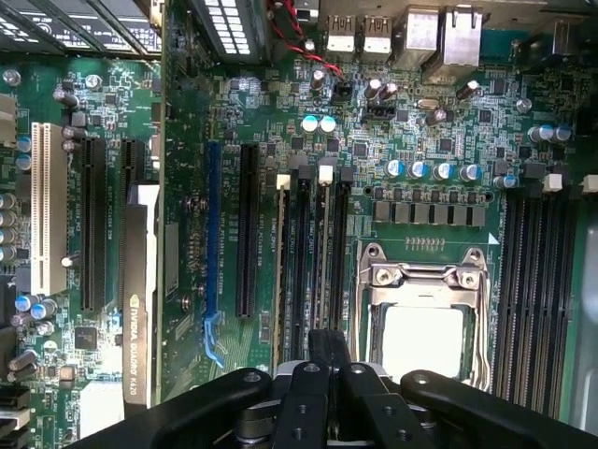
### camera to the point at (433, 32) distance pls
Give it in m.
0.166 metres

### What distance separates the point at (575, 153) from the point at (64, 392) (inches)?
12.2 inches

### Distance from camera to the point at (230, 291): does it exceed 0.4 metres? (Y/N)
N

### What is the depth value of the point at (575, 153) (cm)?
20.0 centimetres

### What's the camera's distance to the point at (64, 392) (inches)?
7.9 inches

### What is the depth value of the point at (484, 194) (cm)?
19.9 centimetres

